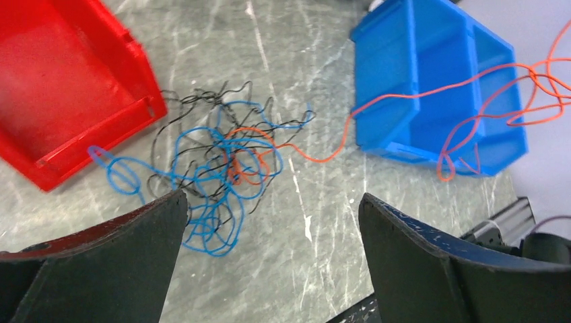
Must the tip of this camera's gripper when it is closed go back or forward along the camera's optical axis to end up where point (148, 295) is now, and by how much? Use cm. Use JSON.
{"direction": "back", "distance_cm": 4.3}

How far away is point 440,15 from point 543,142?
0.44 m

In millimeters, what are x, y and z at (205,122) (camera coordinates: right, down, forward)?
(-89, -47, 329)

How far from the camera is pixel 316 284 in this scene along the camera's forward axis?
0.37 metres

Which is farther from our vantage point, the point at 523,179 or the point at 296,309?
the point at 523,179

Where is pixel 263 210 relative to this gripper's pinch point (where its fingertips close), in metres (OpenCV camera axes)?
(-0.019, 0.039, 0.198)

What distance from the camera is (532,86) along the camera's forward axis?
0.65m

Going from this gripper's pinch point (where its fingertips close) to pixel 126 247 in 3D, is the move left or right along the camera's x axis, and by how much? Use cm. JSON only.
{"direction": "left", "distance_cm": 4.4}

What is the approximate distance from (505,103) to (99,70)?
0.63 meters

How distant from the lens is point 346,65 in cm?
45.9

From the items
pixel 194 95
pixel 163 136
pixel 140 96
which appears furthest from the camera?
pixel 194 95

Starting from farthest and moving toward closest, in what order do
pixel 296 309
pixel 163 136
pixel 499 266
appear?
pixel 296 309
pixel 163 136
pixel 499 266

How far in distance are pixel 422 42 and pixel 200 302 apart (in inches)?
20.75

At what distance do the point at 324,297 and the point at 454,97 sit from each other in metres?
0.35

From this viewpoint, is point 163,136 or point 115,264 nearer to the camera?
point 115,264

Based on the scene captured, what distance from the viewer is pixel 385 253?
4.31 inches

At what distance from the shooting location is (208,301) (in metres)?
0.30

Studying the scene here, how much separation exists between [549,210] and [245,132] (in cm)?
77.4

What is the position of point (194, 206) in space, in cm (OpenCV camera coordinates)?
(-9.6, 4.6, 30.8)

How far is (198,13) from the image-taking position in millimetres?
346

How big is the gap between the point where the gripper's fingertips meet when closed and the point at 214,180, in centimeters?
18.8

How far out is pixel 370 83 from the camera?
0.43m

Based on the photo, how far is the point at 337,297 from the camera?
37.9 centimetres

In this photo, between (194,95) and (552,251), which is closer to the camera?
(194,95)

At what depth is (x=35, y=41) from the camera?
0.26 meters

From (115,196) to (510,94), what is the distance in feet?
2.08

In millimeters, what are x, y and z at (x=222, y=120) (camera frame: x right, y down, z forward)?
(-72, -50, 339)
